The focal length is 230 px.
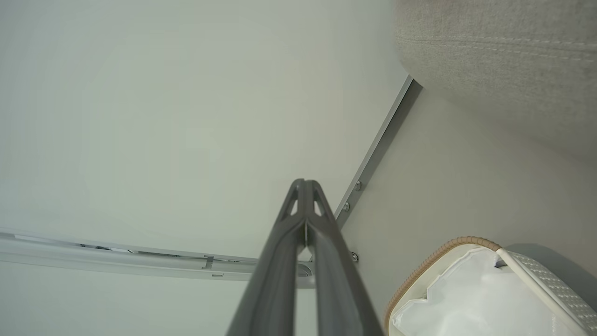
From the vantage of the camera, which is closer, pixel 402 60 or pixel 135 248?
pixel 402 60

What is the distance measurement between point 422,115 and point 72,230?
3.770 ft

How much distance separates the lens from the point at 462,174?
0.51 m

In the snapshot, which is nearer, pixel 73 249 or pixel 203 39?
pixel 203 39

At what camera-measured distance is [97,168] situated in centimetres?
61.9

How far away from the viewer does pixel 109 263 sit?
68.0 centimetres

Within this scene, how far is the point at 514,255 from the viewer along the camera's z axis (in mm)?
284

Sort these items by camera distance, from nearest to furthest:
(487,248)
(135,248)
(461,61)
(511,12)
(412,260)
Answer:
(511,12) → (461,61) → (487,248) → (412,260) → (135,248)

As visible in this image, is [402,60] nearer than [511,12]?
No

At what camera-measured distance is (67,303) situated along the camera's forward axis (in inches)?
21.90

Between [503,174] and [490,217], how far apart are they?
87 millimetres

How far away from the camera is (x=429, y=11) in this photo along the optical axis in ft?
0.78

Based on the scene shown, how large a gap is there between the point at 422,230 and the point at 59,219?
106.5 cm

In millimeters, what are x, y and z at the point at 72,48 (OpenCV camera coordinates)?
(-498, -263, 474)

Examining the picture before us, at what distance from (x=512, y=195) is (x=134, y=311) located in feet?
3.02

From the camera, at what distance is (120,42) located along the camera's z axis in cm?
49.0

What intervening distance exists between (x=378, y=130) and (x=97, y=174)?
2.741 ft

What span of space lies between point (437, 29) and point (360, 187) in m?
0.69

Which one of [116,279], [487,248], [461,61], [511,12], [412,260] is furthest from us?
[116,279]

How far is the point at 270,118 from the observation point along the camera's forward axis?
0.64 m

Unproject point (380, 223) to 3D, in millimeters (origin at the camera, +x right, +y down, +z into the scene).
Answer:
(264, 181, 730)

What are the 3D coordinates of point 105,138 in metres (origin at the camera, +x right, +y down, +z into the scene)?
(-0.506, -0.075, 0.585)

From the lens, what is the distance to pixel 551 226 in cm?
34.4
